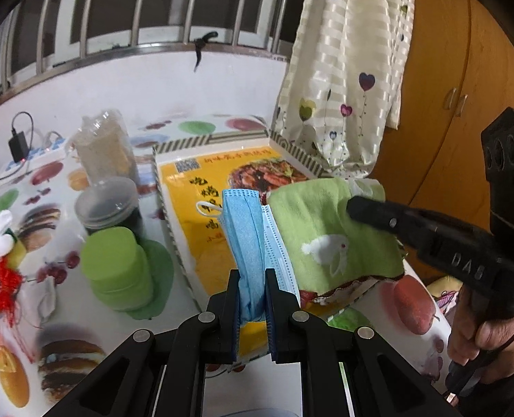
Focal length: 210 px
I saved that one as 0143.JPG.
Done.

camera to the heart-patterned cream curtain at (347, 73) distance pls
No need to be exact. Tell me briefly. Around 23 inches.
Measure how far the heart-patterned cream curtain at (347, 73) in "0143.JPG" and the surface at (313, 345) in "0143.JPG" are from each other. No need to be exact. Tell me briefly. About 31 inches.
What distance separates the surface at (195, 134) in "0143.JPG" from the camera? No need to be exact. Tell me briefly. Looks like 17 inches.
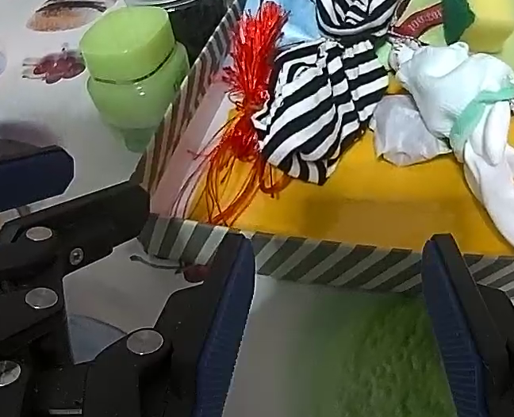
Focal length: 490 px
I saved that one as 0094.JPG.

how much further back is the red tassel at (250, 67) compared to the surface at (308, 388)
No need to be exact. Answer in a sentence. Depth difference is 3 inches.
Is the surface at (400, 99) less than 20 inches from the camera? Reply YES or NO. YES
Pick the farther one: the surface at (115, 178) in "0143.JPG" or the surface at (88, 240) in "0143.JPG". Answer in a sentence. The surface at (115, 178) in "0143.JPG" is deeper.
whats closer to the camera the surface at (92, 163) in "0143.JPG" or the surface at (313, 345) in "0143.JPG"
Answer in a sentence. The surface at (313, 345) in "0143.JPG" sits closer.
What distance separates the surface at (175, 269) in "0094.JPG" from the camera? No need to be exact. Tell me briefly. 9 inches.
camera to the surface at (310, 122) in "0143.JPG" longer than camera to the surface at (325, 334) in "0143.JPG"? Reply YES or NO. YES
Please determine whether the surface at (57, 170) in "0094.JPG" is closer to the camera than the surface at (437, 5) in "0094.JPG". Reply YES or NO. YES
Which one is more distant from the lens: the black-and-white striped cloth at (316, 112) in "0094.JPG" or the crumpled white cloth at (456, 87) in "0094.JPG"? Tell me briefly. the black-and-white striped cloth
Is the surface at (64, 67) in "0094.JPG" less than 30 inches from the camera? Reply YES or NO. YES
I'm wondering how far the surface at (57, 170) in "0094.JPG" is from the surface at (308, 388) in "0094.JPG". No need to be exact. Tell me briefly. approx 5 inches
